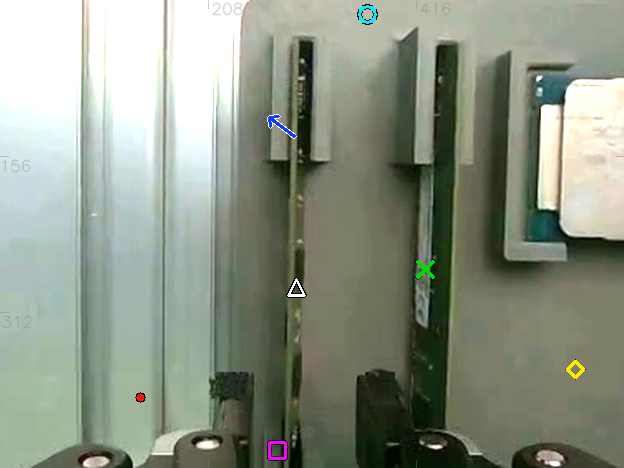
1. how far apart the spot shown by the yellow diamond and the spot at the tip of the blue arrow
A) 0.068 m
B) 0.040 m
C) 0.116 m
C
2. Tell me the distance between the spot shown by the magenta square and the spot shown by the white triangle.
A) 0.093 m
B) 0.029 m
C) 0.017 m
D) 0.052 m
D
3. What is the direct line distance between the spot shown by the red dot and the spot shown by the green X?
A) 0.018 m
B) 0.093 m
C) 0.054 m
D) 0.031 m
B
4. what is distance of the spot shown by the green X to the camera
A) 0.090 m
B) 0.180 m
B
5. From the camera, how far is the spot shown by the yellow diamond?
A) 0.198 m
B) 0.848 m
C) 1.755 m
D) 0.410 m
A
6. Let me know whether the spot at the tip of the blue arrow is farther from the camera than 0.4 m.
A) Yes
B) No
B
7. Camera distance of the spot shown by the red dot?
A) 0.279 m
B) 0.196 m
B
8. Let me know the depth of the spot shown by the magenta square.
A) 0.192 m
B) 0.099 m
A
